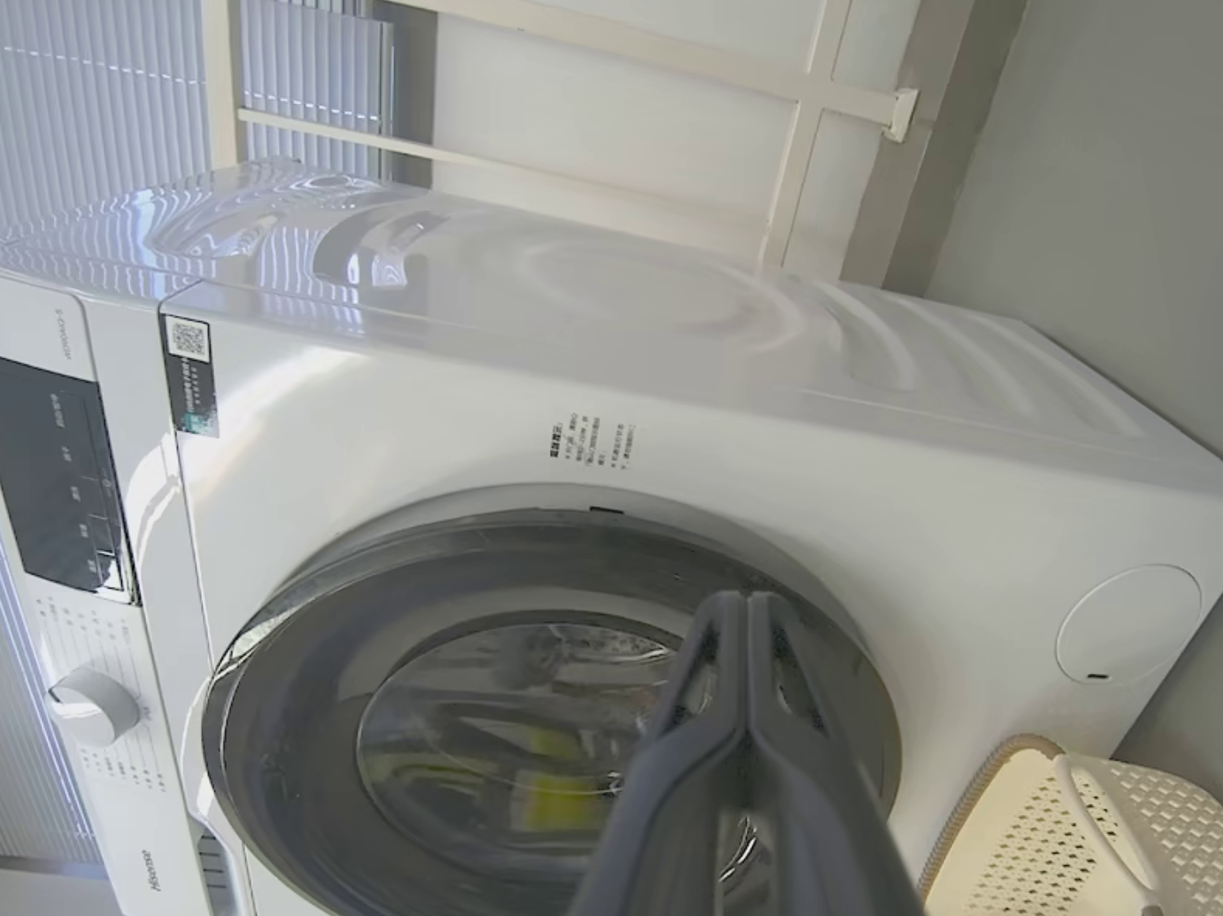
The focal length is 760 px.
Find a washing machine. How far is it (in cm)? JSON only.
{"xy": [403, 428], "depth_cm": 39.7}
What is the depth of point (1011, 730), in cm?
54.5
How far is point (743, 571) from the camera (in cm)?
41.0
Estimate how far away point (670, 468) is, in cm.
42.0
